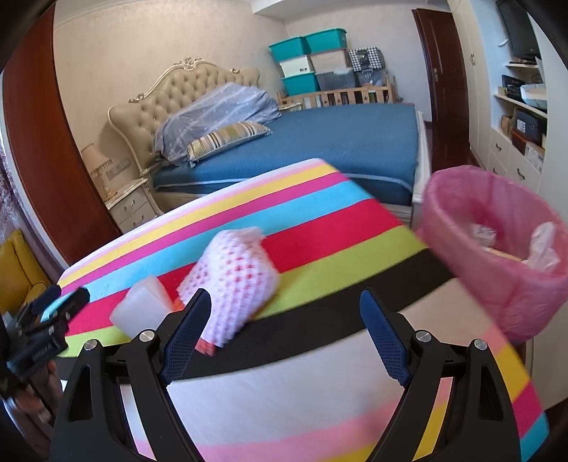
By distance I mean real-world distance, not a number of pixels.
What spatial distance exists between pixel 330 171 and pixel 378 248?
0.206 meters

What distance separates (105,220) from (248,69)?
2.821 m

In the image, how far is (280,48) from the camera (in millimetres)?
2529

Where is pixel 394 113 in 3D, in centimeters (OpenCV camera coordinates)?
(78.0, -86.0, 124.9)

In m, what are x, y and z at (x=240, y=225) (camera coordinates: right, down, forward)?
(-0.064, -0.013, 0.308)

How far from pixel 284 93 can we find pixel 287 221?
369.2cm

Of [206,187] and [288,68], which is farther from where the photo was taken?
[288,68]

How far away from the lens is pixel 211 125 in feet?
5.203

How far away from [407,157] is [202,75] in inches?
92.23

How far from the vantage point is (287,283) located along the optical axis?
20.5 cm

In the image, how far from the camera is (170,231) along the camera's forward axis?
356mm

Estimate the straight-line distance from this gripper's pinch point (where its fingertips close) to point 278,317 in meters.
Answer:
0.060

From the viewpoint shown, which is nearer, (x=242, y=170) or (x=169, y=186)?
(x=242, y=170)

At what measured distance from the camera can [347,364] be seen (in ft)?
0.431

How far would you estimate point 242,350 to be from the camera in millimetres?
160

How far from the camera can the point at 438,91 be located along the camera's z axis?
222.2 cm

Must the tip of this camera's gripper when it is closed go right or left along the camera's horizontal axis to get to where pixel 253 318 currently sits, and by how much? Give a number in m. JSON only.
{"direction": "left", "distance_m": 0.030}

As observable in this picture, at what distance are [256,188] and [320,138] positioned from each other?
2.519 feet

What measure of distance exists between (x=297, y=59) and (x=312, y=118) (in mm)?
2055

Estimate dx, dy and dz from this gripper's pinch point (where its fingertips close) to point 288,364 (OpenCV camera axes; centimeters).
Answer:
(0.1, 6.0, 1.3)

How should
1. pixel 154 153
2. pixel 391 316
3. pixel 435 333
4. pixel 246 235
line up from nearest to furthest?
pixel 391 316 → pixel 435 333 → pixel 246 235 → pixel 154 153

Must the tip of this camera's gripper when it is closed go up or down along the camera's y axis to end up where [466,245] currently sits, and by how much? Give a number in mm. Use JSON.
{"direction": "up", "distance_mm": 27}

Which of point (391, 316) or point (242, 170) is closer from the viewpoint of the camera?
point (391, 316)

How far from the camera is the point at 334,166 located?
776 mm

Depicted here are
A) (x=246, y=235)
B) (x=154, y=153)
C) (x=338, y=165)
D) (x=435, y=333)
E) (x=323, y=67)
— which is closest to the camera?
(x=435, y=333)

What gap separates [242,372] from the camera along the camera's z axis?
14.3 cm

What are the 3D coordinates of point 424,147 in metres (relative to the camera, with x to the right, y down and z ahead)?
(0.727, -0.458, 0.917)
